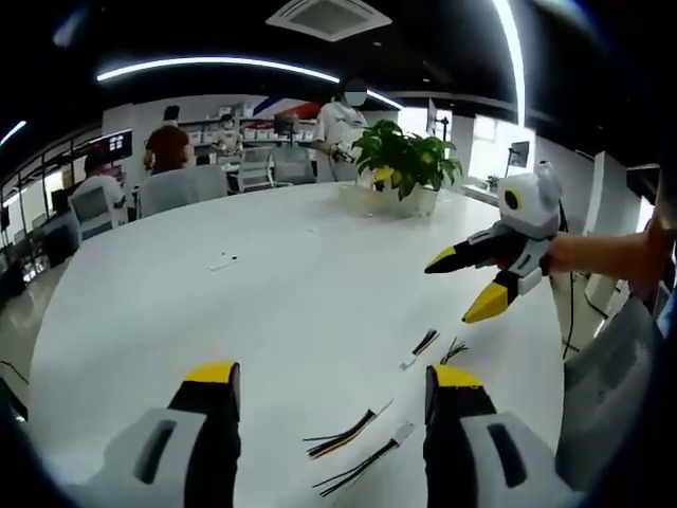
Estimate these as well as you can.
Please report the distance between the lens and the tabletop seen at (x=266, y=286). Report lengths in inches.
about 12.9 inches
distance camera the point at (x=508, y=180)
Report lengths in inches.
about 7.1 inches
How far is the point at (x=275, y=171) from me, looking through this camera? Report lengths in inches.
about 96.7 inches
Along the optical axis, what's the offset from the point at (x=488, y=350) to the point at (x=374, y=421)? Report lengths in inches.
about -2.7 inches
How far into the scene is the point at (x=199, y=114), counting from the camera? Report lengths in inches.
about 145.8 inches
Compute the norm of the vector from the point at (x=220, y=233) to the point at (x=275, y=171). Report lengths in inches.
about 88.4 inches
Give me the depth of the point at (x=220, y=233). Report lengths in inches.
about 19.7 inches
